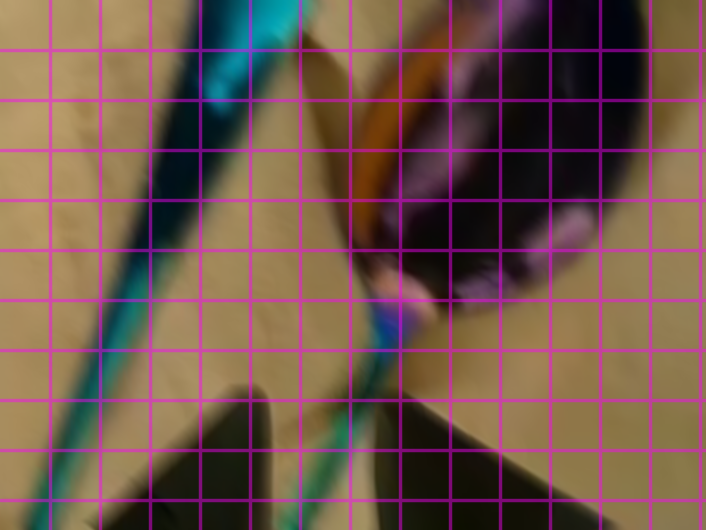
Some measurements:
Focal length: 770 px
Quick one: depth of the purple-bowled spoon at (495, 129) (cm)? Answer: ~12.7 cm
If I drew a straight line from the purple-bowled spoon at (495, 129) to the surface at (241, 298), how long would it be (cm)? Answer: ~5.6 cm
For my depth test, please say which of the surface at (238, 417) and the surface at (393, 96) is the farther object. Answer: the surface at (393, 96)
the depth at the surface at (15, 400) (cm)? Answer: ~15.0 cm
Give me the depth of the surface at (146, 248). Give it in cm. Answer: ~14.3 cm
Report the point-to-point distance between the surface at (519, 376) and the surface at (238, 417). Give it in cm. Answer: ~6.2 cm
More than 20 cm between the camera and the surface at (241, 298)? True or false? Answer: false
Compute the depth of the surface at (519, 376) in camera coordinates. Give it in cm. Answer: ~13.5 cm
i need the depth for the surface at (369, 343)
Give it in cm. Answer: ~14.8 cm
